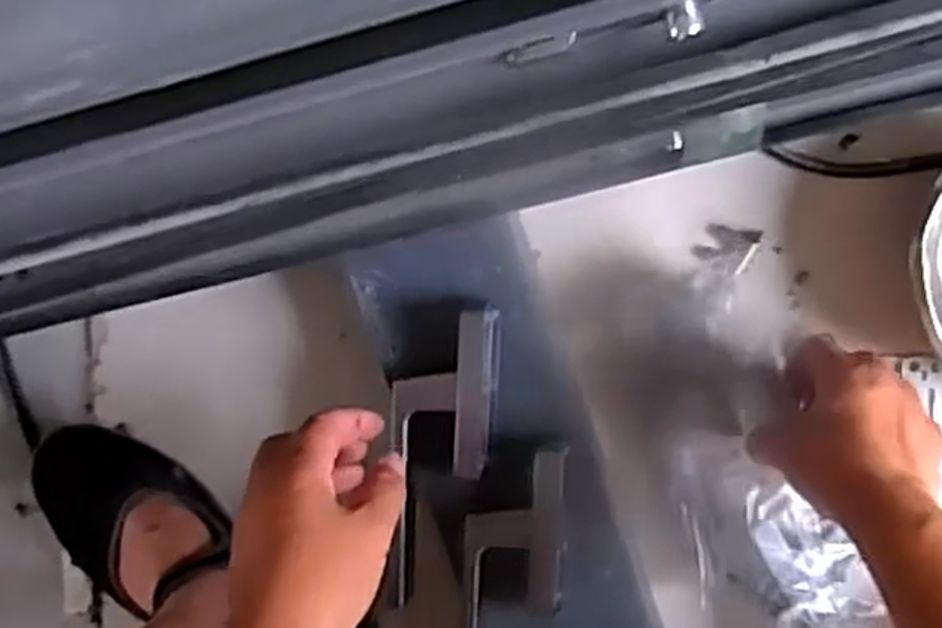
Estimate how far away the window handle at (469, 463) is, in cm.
58.3
